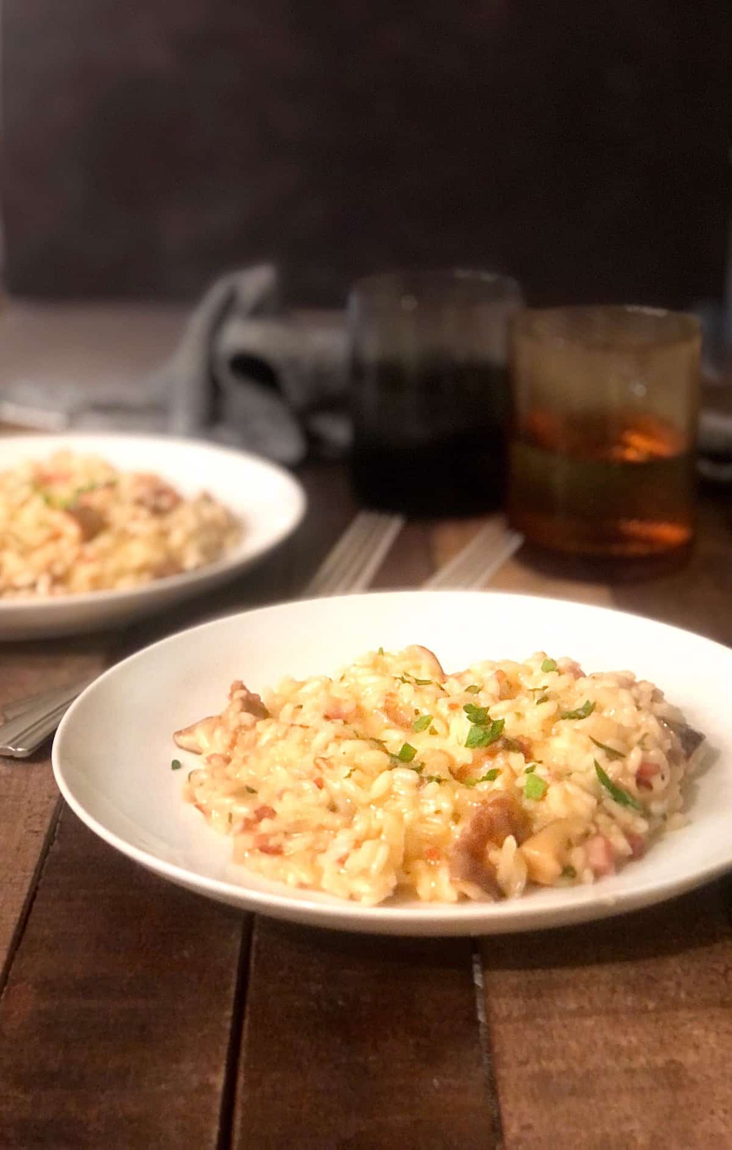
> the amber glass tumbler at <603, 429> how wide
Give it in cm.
7.4 centimeters
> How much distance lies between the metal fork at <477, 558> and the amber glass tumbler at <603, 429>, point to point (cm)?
7.5 centimeters
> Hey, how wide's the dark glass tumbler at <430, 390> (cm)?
6.8 centimeters
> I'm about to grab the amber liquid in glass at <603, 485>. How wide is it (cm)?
7.4 centimeters
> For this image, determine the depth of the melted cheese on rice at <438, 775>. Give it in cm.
58.6 centimeters
